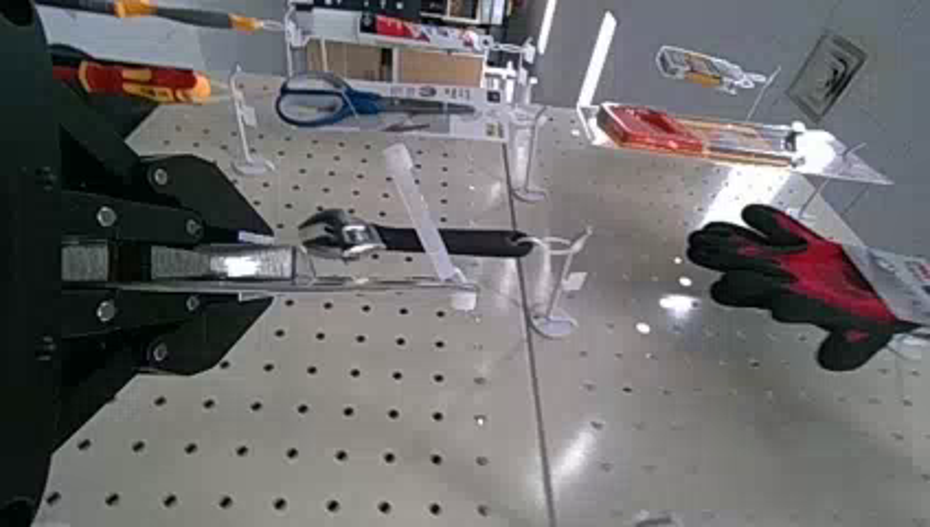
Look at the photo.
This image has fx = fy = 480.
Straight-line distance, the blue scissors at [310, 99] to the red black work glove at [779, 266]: 397mm.
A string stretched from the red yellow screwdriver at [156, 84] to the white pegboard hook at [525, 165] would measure 364mm.
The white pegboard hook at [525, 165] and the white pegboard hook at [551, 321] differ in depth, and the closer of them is the white pegboard hook at [551, 321].
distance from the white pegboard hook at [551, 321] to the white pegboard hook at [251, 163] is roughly 332mm
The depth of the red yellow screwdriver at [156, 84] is 402mm.
